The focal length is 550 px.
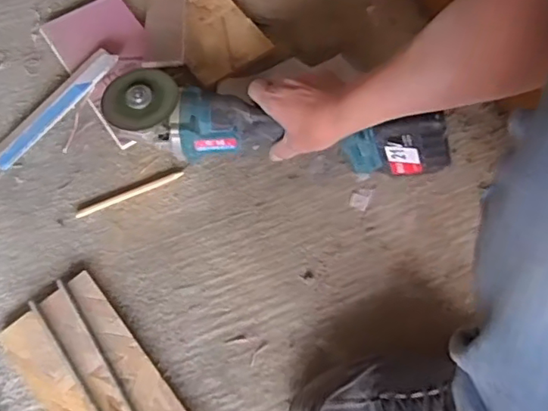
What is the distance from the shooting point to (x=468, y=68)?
415mm

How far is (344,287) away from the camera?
62.1 centimetres

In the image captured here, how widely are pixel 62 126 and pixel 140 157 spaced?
0.370 feet

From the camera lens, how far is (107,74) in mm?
666

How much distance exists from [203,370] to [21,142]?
0.34 meters

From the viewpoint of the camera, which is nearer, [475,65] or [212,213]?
[475,65]

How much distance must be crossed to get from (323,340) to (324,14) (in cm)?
43.9

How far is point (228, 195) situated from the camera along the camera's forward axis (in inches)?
25.42

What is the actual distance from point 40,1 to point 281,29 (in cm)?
34.5

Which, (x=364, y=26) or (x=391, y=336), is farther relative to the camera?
(x=364, y=26)

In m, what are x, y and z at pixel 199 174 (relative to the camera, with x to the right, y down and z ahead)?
(-0.091, -0.038, 0.650)

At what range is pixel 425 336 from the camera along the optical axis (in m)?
0.61

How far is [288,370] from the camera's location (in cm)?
57.9

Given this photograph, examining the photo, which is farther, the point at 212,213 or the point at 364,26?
the point at 364,26

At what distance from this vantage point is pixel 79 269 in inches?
22.93

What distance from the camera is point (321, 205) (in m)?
0.65

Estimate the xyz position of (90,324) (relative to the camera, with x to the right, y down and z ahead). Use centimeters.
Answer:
(-18.8, 12.1, 55.1)

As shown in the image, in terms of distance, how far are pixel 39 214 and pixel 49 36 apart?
252 millimetres

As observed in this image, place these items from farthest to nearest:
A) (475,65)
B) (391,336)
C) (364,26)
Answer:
(364,26) > (391,336) > (475,65)

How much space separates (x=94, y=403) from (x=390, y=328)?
1.008 ft

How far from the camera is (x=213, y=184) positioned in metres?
0.65

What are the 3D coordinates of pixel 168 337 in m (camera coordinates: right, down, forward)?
(-0.111, 0.135, 0.572)

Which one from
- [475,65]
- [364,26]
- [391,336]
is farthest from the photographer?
[364,26]
